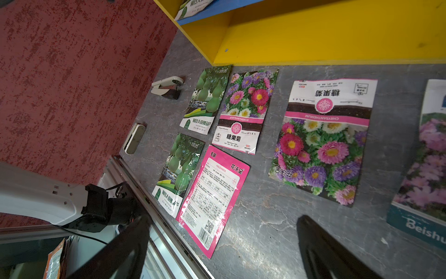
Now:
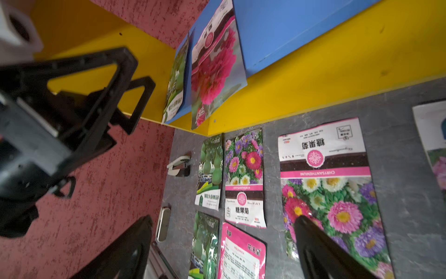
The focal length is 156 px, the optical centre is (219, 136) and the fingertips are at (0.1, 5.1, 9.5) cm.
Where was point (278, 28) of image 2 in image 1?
out of view
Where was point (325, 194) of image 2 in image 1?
[322, 134]
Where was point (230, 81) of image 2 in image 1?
out of view
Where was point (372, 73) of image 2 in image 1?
[411, 43]
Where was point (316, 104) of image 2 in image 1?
[345, 58]
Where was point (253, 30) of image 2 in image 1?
out of view
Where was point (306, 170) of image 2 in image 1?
[312, 113]
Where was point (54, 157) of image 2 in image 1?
out of view
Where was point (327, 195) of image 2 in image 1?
[323, 135]
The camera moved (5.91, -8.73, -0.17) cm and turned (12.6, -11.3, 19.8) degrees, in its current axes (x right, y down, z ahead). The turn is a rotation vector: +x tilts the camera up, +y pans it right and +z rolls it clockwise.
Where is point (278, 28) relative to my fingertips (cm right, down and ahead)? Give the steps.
In image 1: out of view, so can't triangulate
Depth by eye ≈ 14.1 cm
Right of the camera ≈ 5.3 cm
Down from the camera ≈ -9.1 cm
Offset = (right, down, depth) - fingertips = (5.3, -9.1, 14.1) - (0.1, 5.1, 9.5) = (5.2, -14.2, 4.6) cm
Between the fingers? no
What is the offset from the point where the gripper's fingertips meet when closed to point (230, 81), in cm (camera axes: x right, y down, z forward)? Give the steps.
In image 1: out of view, so can't triangulate
Depth by eye ≈ 17.7 cm
Right of the camera ≈ 1.3 cm
Down from the camera ≈ -5.8 cm
Offset = (right, down, depth) - fingertips = (1.3, -5.8, 17.7) - (0.1, 5.1, 9.5) = (1.2, -10.9, 8.2) cm
Between the fingers? no
